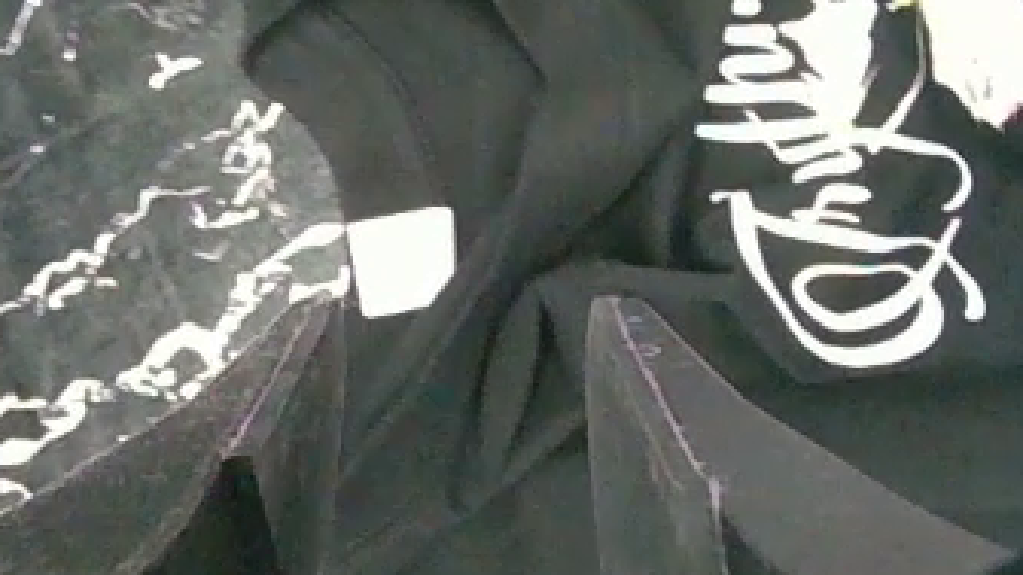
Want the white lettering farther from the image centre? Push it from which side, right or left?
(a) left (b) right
a
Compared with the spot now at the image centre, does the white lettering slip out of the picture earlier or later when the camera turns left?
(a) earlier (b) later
a
